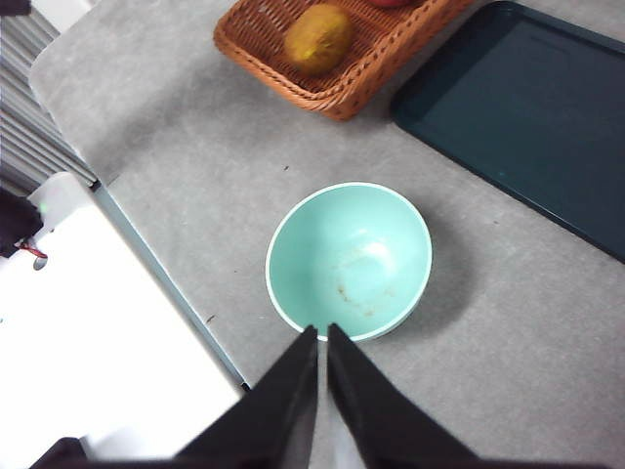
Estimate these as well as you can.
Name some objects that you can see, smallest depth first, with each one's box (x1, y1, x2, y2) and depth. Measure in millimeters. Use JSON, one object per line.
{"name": "mint green bowl", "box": [266, 183, 432, 341], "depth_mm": 361}
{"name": "black tray", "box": [392, 1, 625, 262], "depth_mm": 369}
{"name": "yellow-brown fruit", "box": [284, 4, 354, 75], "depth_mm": 417}
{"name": "brown wicker basket", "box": [214, 0, 473, 120], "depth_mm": 468}

